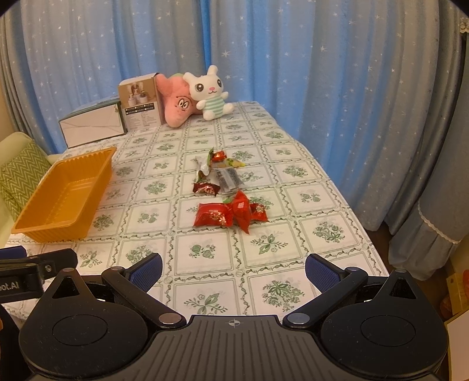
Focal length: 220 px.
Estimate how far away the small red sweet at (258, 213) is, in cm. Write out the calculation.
Real span ≈ 3.1 cm
Edge pixels: (257, 202), (259, 221)
Apparent span = sqrt((259 - 257)^2 + (221 - 202)^2) = 19 px
Depth = focal length * real span / apparent span = 220 * 3.1 / 19 = 35.9 cm
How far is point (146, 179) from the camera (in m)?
0.479
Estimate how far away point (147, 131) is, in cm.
69.5
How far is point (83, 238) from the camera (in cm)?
34.9
